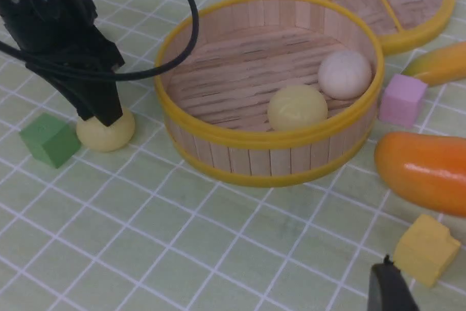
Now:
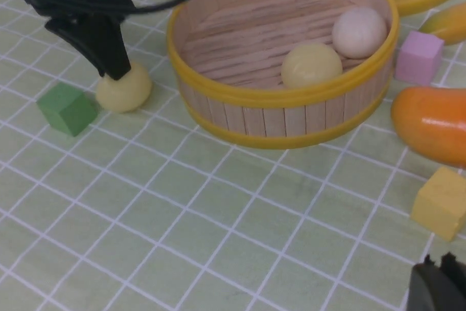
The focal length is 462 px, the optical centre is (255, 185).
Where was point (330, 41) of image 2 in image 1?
[316, 81]
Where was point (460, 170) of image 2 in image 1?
[441, 216]
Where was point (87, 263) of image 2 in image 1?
[65, 302]
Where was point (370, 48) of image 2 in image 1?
[355, 90]
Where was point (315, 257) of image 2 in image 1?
[297, 301]
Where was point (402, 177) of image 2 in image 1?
[385, 220]
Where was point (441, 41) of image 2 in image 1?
[424, 85]
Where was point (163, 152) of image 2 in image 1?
[147, 187]
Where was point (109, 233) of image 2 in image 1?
[89, 271]
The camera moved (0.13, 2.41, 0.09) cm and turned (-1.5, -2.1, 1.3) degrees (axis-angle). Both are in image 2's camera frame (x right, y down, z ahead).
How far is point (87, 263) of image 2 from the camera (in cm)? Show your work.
Match in image 1: (65, 302)
Lens distortion: small
Without the rotation = (65, 302) rotated by (1.5, 2.1, -1.3) degrees = (88, 292)
Shift in y = 292 − 263 = 29 px
Pixels from centre = 292 − 185 = 107 px
Depth = (focal length × move down − pixels from centre × move ahead) ÷ shift = (462 × 2.41 − 107 × 0.09) ÷ 29 = (1113.42 − 9.63) ÷ 29 = 1103.79 ÷ 29 = 38.1 cm
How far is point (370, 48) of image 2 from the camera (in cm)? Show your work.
Match in image 1: (355, 90)
Lens distortion: small
Without the rotation = (355, 90) rotated by (1.5, 2.1, -1.3) degrees = (371, 74)
Shift in y = 74 − 48 = 26 px
Pixels from centre = 74 − 185 = -111 px
Depth = (focal length × move down − pixels from centre × move ahead) ÷ shift = (462 × 2.41 − (-111) × 0.09) ÷ 26 = (1113.42 − (-9.99)) ÷ 26 = 1123.41 ÷ 26 = 43.2 cm
